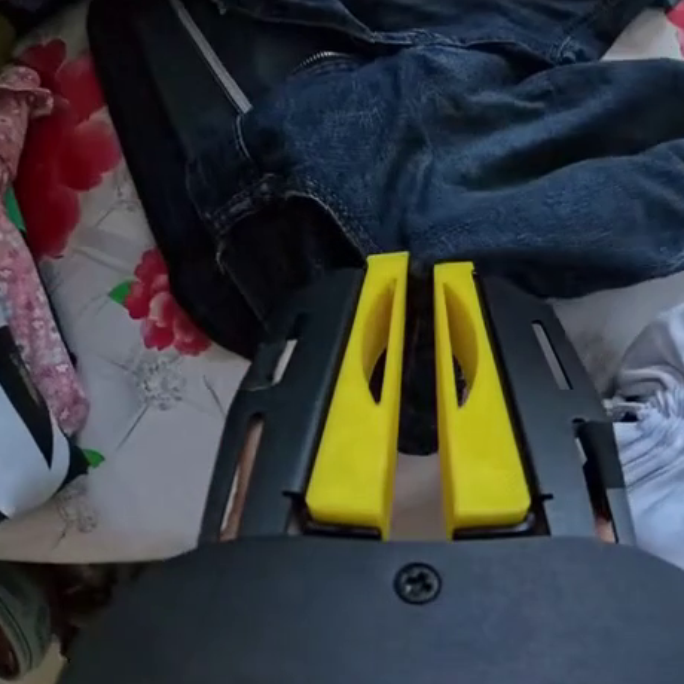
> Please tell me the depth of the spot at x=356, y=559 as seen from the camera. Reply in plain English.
Close to 5.7 centimetres.
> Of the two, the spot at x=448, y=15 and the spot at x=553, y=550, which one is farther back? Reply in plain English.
The spot at x=448, y=15 is further away.
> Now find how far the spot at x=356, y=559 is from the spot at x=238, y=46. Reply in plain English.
That's roughly 34.8 centimetres.
